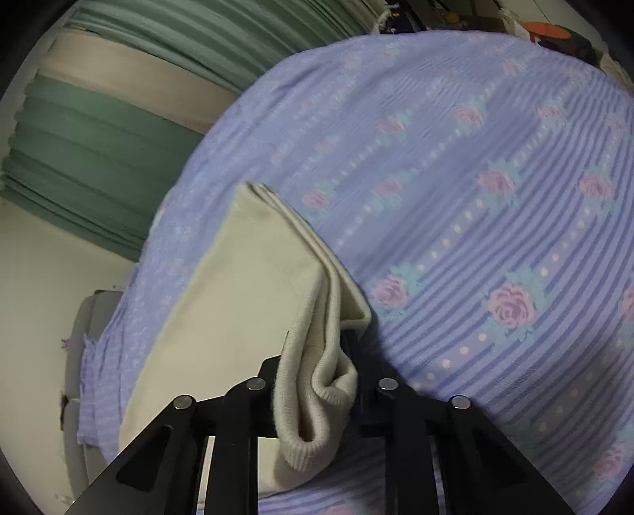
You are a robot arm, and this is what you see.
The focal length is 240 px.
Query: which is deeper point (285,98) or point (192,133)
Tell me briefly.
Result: Probably point (192,133).
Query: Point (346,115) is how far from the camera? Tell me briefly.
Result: Approximately 210 millimeters.
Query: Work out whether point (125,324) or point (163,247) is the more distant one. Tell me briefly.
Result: Looks like point (125,324).
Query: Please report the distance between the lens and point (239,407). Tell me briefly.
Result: Close to 66 millimeters.
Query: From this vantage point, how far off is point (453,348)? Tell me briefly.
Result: Roughly 90 millimeters from the viewpoint.
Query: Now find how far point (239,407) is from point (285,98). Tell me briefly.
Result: 465 millimeters or so.
